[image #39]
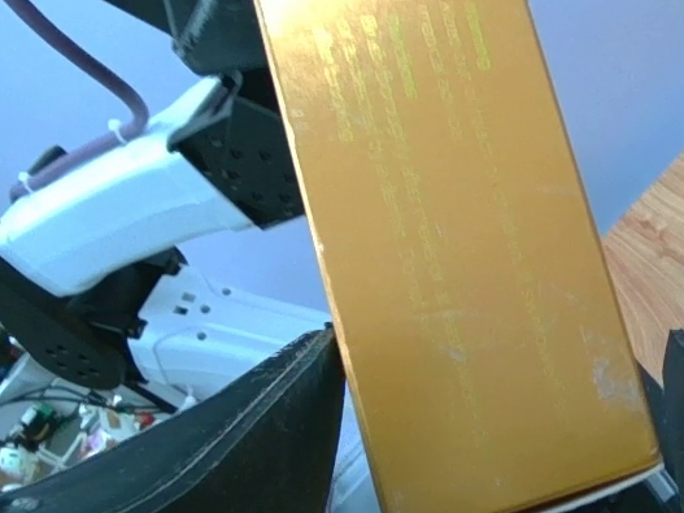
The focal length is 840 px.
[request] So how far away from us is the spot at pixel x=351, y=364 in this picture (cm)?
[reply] around 11.2 cm
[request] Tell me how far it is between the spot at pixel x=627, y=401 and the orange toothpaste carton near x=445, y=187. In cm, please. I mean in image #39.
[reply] around 3.8 cm
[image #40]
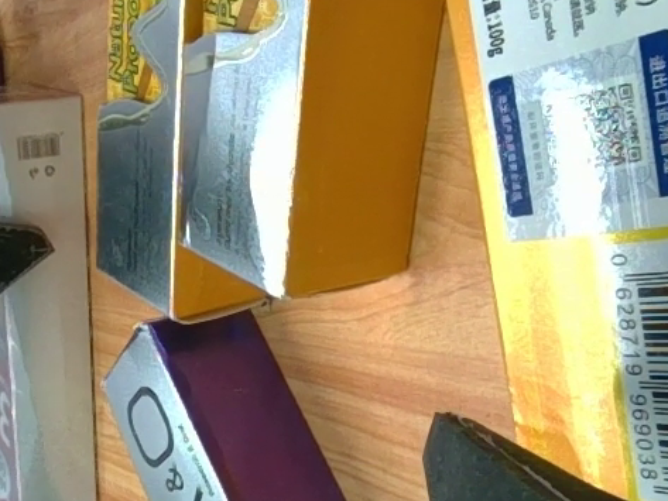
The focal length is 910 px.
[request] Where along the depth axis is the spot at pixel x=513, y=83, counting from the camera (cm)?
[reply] around 16.4 cm
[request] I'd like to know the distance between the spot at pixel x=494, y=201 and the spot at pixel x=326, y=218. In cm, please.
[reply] around 5.7 cm
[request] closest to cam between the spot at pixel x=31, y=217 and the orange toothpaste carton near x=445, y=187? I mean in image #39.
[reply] the orange toothpaste carton near x=445, y=187
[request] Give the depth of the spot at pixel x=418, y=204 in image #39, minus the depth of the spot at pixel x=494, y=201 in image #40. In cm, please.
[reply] -5.6 cm
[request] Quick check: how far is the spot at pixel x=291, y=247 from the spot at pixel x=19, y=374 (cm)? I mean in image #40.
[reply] around 21.4 cm
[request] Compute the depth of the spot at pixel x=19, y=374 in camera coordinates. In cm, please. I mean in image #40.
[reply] around 38.0 cm
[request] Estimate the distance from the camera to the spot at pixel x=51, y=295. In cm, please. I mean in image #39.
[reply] around 50.8 cm
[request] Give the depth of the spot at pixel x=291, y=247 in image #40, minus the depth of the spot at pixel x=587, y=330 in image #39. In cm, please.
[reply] 10.6 cm
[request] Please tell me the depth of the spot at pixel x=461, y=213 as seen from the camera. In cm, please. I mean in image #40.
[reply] around 23.0 cm
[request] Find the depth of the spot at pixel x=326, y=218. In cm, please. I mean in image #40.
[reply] around 22.0 cm
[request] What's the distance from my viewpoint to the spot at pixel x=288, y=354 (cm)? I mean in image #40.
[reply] around 29.0 cm
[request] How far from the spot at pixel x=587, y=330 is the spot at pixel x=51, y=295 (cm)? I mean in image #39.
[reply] around 44.2 cm
